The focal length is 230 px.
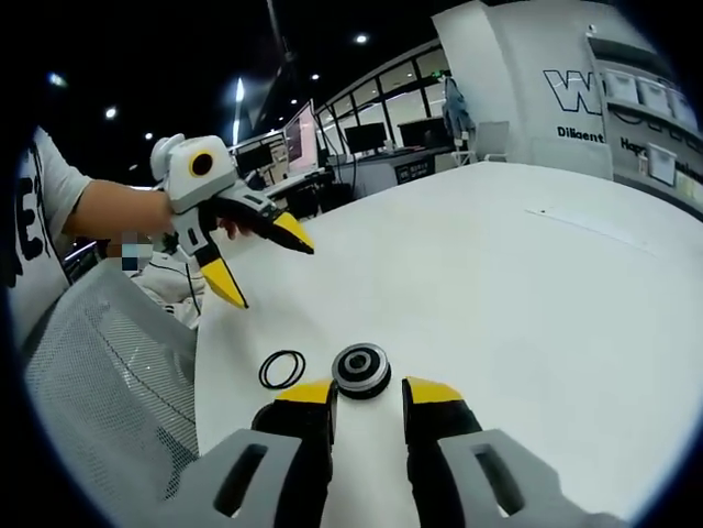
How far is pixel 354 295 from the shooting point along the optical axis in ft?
0.886

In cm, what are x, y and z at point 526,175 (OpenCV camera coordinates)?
(55.2, -31.5, 58.4)

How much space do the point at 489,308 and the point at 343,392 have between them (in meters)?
0.149

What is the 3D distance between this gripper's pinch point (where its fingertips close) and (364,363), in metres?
0.036

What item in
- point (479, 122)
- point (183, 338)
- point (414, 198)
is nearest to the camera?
point (183, 338)

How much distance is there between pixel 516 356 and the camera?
0.140 meters

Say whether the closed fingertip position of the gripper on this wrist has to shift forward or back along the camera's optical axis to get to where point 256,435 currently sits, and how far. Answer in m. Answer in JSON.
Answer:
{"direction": "back", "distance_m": 0.071}

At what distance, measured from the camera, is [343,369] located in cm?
16.0

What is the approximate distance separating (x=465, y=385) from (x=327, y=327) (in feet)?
0.474

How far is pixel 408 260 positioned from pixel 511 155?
7.466 ft

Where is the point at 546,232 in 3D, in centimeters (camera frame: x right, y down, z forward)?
(28.7, -5.8, 27.2)

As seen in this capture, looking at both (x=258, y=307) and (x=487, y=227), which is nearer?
(x=258, y=307)

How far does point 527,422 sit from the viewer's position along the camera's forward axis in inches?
3.70

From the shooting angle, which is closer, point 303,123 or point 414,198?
point 414,198

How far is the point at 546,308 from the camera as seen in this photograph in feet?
0.543

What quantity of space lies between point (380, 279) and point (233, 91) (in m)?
4.136

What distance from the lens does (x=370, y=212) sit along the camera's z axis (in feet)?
1.761

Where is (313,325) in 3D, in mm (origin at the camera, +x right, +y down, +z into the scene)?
(-50, 59, 240)

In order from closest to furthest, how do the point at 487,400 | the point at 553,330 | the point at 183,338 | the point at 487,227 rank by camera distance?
the point at 487,400 → the point at 553,330 → the point at 183,338 → the point at 487,227

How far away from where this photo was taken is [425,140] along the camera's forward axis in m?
2.209

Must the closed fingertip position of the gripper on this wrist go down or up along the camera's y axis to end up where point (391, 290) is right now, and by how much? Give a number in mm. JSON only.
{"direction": "up", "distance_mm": 38}

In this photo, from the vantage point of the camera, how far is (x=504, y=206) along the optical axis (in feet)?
1.291

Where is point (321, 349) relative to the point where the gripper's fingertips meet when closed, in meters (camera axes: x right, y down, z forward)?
(-0.041, 0.012, 0.081)

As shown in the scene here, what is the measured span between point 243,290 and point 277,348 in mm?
181

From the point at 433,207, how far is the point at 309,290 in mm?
326

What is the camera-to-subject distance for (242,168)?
2.866 m

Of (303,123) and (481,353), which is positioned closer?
(481,353)
